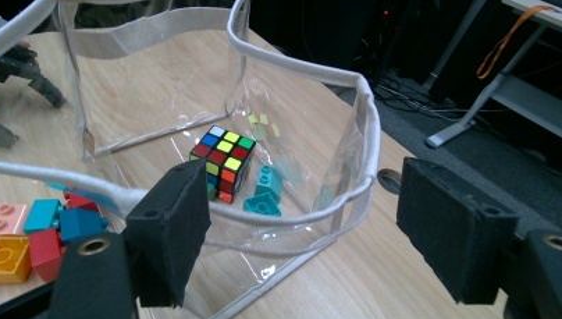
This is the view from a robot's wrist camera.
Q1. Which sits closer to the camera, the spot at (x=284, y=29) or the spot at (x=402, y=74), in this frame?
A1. The spot at (x=284, y=29)

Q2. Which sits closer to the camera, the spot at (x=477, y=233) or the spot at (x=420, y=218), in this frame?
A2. The spot at (x=477, y=233)

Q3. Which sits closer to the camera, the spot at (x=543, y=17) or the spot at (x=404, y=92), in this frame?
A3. The spot at (x=543, y=17)

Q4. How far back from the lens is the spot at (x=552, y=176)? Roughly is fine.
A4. 173 centimeters

